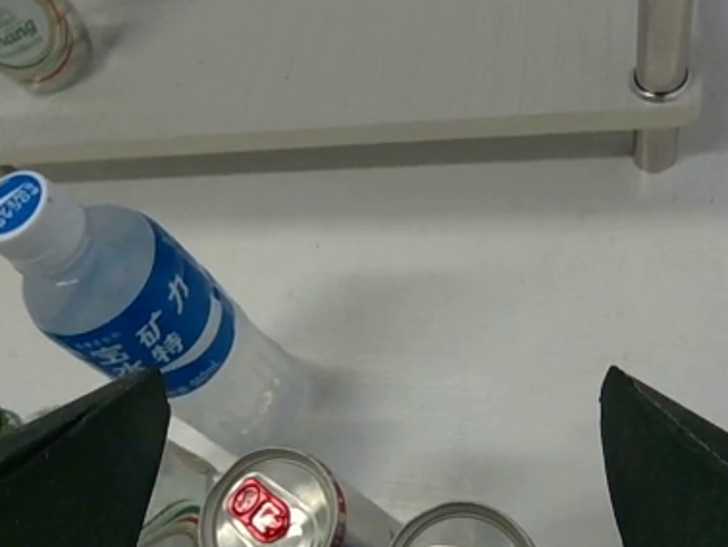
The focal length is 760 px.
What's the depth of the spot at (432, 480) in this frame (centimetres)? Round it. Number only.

39

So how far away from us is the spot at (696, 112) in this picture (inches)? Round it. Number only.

15

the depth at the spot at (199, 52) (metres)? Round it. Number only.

0.49

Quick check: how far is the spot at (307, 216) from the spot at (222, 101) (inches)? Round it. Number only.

3

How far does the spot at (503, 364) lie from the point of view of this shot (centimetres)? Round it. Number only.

40

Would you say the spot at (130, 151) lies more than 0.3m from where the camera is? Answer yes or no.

yes

